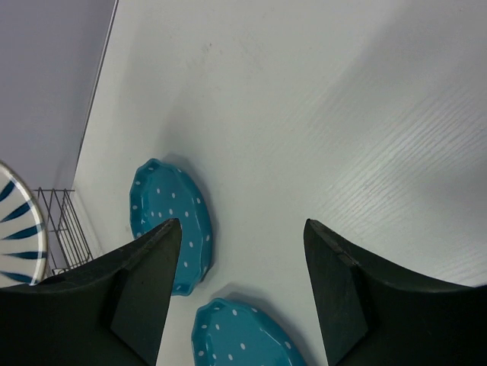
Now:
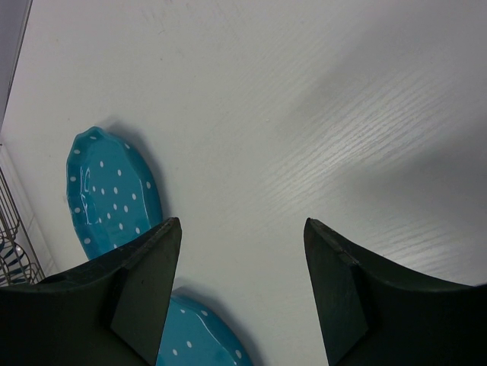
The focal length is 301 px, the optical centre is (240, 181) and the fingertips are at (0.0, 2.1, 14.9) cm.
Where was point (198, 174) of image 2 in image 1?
[240, 186]
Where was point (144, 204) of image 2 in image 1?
[197, 218]
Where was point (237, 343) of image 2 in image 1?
[286, 337]
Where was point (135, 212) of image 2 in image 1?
[188, 227]
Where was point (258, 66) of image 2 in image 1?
[280, 87]
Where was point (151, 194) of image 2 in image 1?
[201, 209]
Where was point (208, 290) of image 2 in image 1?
[256, 290]
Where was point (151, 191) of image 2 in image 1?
[201, 205]
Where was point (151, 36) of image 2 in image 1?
[194, 79]
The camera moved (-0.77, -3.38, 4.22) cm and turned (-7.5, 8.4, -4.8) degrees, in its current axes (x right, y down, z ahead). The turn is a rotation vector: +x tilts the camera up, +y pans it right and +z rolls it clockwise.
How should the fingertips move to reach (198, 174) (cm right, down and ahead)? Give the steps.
Match in image 1: (240, 186)
Lens distortion: small
Corrected for the turn = (240, 186) rotated by (7.5, -8.4, 4.8) degrees = (197, 144)
Parallax in y = 144 − 174 = -30 px
Pixels from centre = 144 − 181 = -37 px
Depth = (focal length × move down − pixels from centre × move ahead) / parallax = (301 × (-3.38) − (-37) × 4.22) / (-30) = (-1017.38 − (-156.14)) / (-30) = -861.24 / (-30) = 28.7 cm
Right of the camera = (x − centre x) × depth / focal length = (198 − 240) × 28.7 / 301 = -4.0 cm
Down from the camera = (y − centre y) × depth / focal length = (174 − 181) × 28.7 / 301 = -0.7 cm
From the fingertips = (right, down, depth) − fingertips = (-4.0, -0.7, 28.7) − (0.0, 2.1, 14.9) = (-4.0, -2.8, 13.8) cm
Would the fingertips close on that exact spot? no
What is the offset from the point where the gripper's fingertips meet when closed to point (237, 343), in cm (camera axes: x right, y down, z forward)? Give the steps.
Match in image 1: (286, 337)
Lens distortion: small
Corrected for the turn = (286, 337) rotated by (7.5, -8.4, 4.8) degrees = (229, 290)
Parallax in y = 290 − 343 = -53 px
Pixels from centre = 290 − 181 = 109 px
Depth = (focal length × move down − pixels from centre × move ahead) / parallax = (301 × (-3.38) − 109 × 4.22) / (-53) = (-1017.38 − 459.98) / (-53) = -1477.36 / (-53) = 27.9 cm
Right of the camera = (x − centre x) × depth / focal length = (237 − 240) × 27.9 / 301 = -0.3 cm
Down from the camera = (y − centre y) × depth / focal length = (343 − 181) × 27.9 / 301 = 15.0 cm
From the fingertips = (right, down, depth) − fingertips = (-0.3, 15.0, 27.9) − (0.0, 2.1, 14.9) = (-0.3, 12.9, 13.0) cm
Would the fingertips close on that exact spot? no
